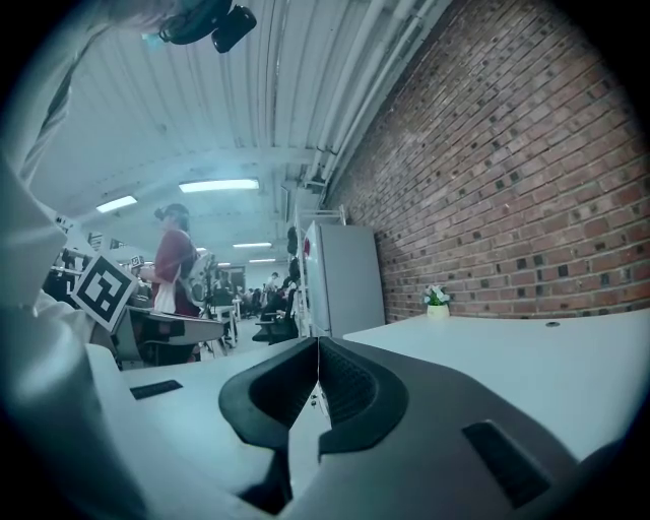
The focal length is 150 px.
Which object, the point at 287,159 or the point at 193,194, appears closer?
the point at 287,159

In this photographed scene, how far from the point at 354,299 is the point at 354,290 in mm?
63

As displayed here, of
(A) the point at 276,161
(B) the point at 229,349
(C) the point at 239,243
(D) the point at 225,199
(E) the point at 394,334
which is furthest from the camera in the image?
(C) the point at 239,243

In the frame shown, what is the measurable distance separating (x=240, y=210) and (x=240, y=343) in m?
2.755

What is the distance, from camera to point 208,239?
12.822 feet

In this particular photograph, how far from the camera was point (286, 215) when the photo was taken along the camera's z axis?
9.801 ft

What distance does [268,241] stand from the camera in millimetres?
4104

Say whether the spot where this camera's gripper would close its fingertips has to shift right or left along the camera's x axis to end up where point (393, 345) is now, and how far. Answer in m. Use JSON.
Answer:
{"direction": "right", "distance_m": 0.277}

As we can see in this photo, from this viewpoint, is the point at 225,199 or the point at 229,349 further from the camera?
the point at 225,199

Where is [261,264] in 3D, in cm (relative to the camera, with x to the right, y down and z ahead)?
(-168.9, 12.8, 388.8)

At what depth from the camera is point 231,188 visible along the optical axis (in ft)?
6.139

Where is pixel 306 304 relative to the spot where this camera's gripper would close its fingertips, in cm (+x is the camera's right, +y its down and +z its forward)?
(-19.1, 41.1, 144.9)

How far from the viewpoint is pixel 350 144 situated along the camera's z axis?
1608 mm

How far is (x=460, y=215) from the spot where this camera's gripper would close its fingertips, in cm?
93.8

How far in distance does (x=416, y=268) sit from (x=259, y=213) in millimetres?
3343

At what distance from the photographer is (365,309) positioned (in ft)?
3.824

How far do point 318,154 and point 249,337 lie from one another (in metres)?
3.395

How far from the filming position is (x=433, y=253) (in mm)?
834

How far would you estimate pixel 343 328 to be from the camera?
1092 mm

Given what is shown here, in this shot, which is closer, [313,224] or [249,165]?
[313,224]

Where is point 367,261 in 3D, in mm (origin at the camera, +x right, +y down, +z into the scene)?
(351, 15, 1254)

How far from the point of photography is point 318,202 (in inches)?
104.00

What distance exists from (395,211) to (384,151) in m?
0.574

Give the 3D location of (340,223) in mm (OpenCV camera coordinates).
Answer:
(195, -452, 1893)

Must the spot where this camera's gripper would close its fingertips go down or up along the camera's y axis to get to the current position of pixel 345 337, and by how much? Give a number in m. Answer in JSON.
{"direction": "down", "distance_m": 0.334}

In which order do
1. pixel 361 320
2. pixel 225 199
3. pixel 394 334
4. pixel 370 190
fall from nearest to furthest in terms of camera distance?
1. pixel 394 334
2. pixel 361 320
3. pixel 370 190
4. pixel 225 199

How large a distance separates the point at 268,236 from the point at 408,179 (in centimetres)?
380.9
